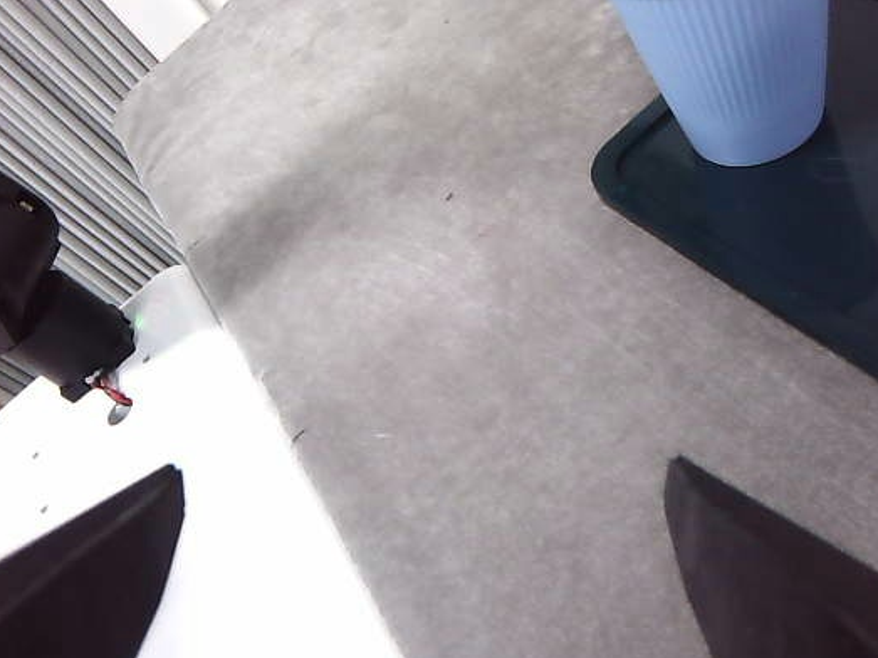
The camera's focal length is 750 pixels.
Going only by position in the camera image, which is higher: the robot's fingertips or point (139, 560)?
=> the robot's fingertips
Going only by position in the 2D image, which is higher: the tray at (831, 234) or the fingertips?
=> the tray at (831, 234)
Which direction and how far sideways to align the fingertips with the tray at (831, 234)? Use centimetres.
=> 15.7 cm to the right
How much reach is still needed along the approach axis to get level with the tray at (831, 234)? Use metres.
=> about 0.180 m
